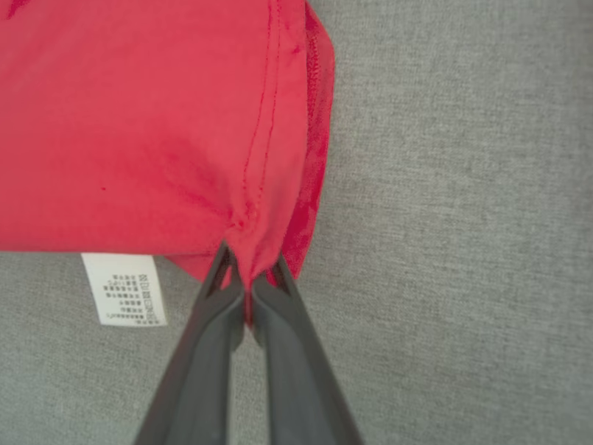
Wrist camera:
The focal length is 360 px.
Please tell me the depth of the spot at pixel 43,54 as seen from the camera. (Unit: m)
~0.190 m

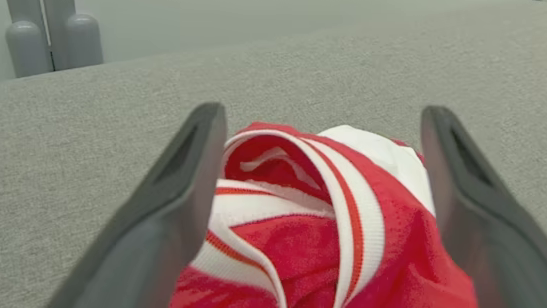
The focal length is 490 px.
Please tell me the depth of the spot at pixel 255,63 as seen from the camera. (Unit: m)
~0.411 m

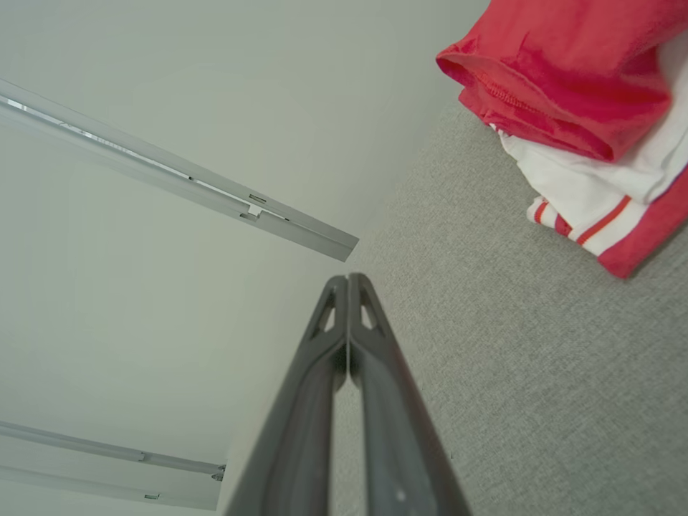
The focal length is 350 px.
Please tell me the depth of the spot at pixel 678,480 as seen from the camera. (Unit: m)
~0.117 m

